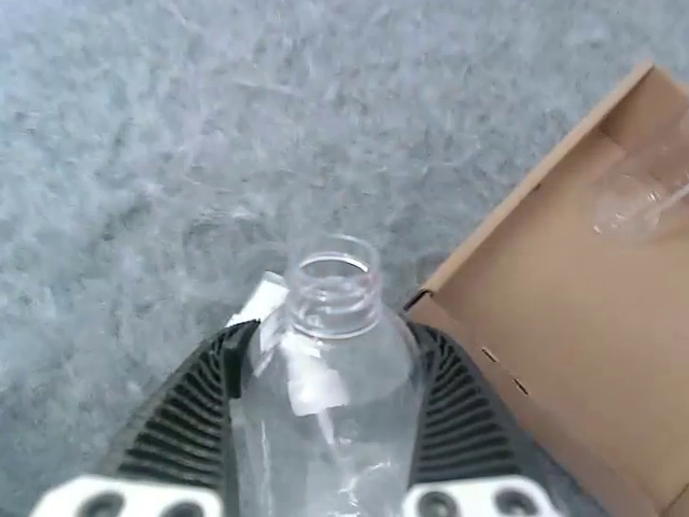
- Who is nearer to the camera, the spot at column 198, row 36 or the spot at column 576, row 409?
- the spot at column 576, row 409
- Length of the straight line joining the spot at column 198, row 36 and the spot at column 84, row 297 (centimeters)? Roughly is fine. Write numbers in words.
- sixteen centimetres
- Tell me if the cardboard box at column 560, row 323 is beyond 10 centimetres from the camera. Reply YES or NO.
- YES
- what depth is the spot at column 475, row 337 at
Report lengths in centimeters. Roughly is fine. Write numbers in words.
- twenty-three centimetres
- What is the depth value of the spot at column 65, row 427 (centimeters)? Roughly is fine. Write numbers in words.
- twenty-one centimetres
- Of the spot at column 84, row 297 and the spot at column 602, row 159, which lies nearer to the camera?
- the spot at column 84, row 297
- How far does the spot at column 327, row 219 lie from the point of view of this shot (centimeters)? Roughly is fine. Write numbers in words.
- twenty-five centimetres
